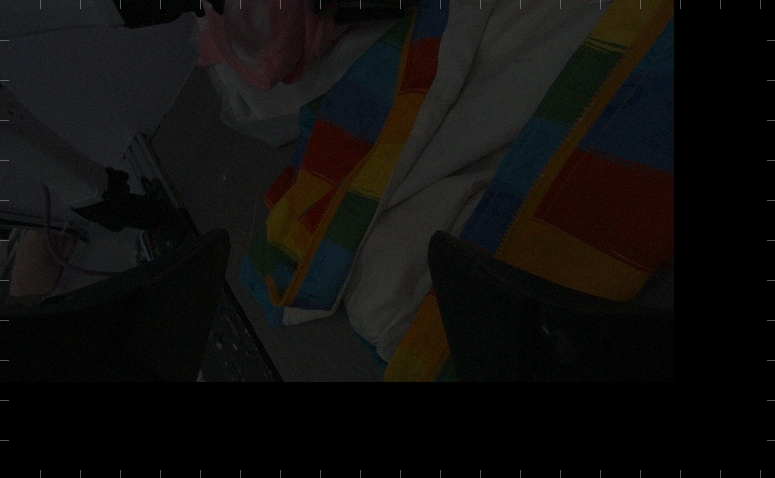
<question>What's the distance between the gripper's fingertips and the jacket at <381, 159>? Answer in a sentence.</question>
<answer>The gap between the jaw tips and the jacket at <381, 159> is about 17.9 centimetres.</answer>
